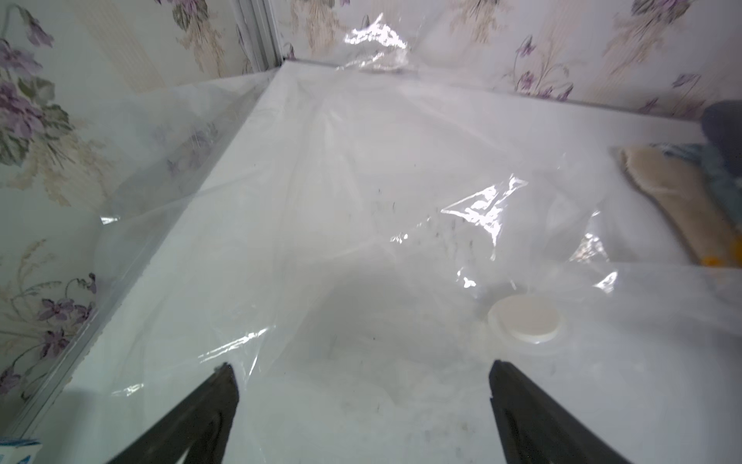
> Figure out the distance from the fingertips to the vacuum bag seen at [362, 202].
Something like 19.5 centimeters.
